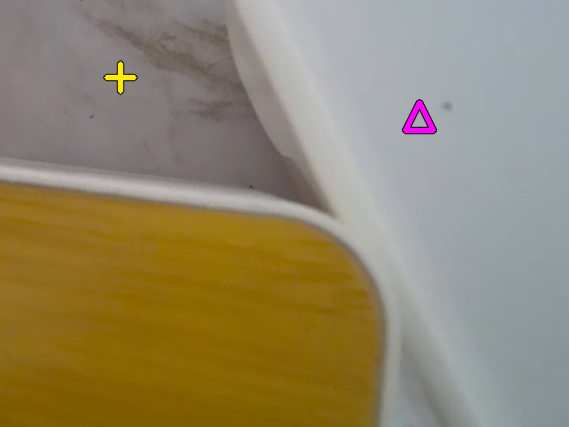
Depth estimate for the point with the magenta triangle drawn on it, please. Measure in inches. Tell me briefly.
I'd say 3.2 inches.
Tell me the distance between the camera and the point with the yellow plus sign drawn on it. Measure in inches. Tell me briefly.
Its depth is about 6.4 inches.
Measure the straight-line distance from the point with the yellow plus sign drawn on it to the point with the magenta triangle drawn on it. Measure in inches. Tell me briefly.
Estimated: 4.3 inches.
